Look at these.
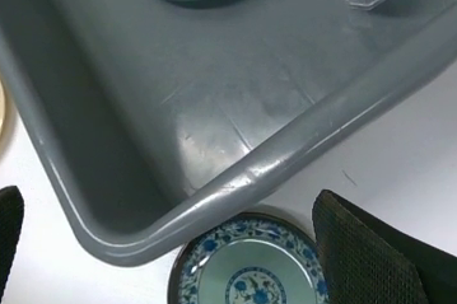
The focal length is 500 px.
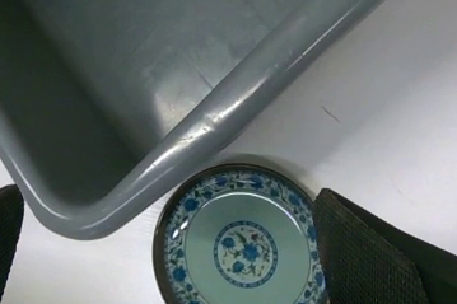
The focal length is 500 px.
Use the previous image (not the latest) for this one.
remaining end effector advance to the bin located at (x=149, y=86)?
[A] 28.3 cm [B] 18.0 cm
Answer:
A
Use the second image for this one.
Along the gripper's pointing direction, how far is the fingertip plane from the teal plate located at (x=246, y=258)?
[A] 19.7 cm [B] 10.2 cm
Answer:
B
